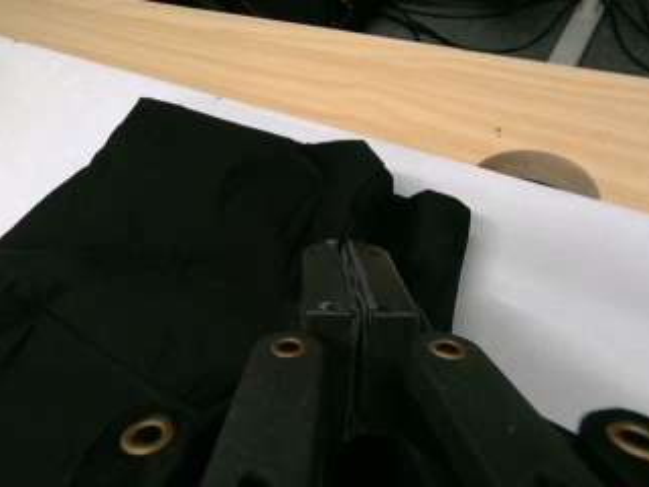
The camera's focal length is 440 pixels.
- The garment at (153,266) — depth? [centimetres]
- 15.8 cm
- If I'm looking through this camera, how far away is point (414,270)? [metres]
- 0.120 m
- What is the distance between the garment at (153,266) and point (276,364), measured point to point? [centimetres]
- 10.9 cm
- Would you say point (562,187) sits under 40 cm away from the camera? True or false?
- true
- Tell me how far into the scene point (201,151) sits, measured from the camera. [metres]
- 0.186 m
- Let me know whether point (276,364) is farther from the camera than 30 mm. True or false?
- true
